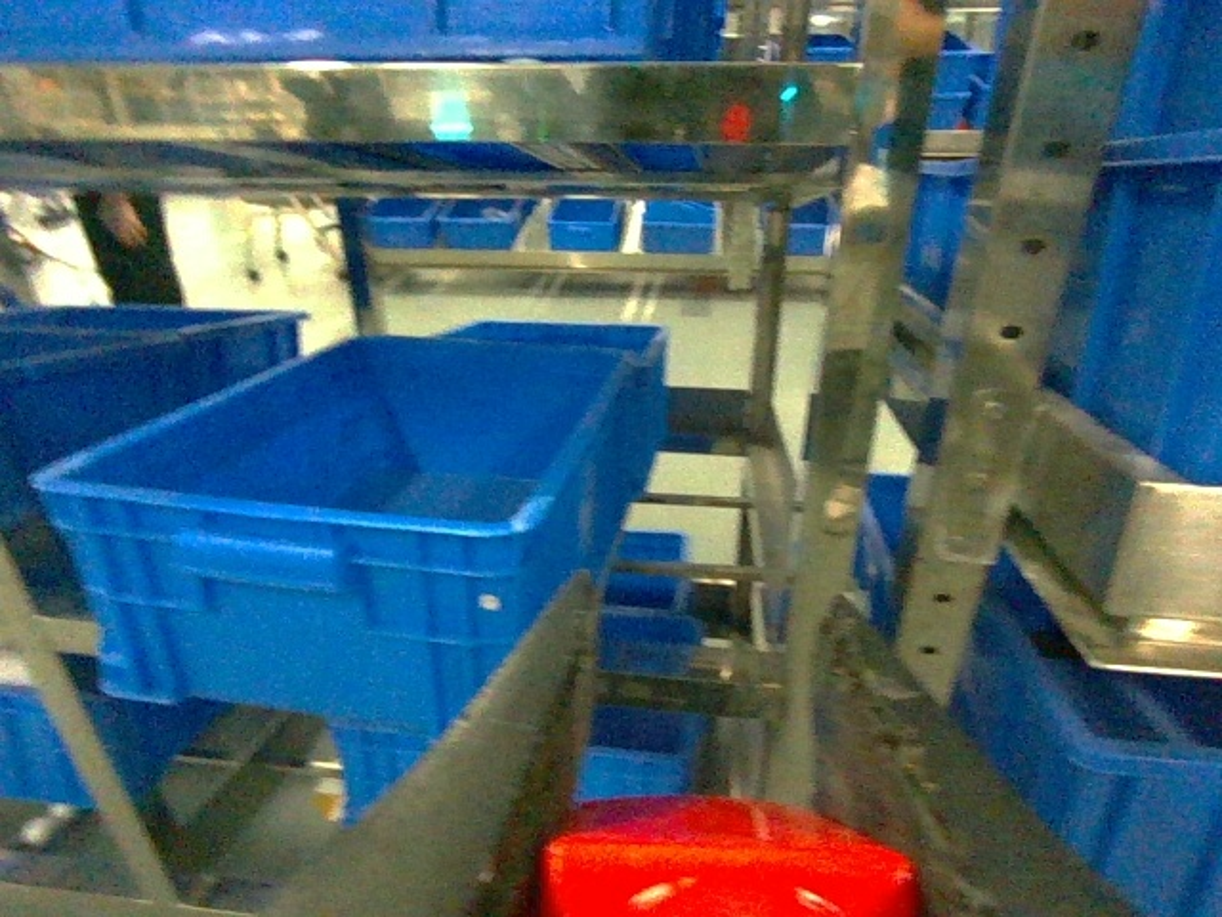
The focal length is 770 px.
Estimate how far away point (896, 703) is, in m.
0.076
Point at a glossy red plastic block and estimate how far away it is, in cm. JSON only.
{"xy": [663, 854], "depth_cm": 6.3}
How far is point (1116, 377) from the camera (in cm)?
41.8
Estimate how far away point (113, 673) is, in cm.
51.6
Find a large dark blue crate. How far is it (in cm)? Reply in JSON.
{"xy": [333, 539], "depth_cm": 43.9}
